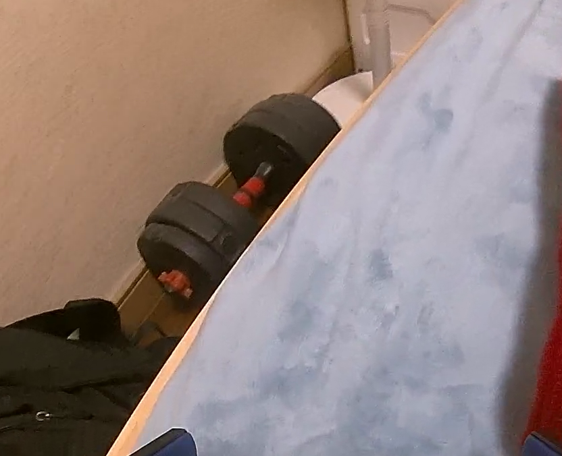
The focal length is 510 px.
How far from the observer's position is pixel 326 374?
210mm

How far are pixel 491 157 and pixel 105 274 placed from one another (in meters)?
0.625

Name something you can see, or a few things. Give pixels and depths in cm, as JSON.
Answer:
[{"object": "light blue blanket", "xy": [377, 266], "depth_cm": 24.3}, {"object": "black bag", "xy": [26, 389], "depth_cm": 36.5}]

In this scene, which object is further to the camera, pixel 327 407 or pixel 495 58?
pixel 495 58

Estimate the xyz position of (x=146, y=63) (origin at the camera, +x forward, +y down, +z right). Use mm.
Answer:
(691, -244, -199)

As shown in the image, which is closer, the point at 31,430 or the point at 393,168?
the point at 393,168

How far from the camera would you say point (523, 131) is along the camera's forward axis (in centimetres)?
29.3

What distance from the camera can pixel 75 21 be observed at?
22.34 inches

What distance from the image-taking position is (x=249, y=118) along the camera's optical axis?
807 millimetres

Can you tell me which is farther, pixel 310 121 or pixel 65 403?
pixel 310 121

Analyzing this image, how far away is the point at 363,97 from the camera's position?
3.393ft

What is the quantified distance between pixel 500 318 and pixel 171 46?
656 mm

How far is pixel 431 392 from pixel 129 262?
67.2cm

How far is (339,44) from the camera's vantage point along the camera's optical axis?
110.4 centimetres

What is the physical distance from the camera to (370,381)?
0.666 feet

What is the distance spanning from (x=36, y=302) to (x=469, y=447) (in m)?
0.637

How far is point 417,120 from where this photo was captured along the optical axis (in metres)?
0.321

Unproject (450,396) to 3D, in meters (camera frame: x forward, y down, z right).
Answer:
(0.190, 0.069, 0.069)
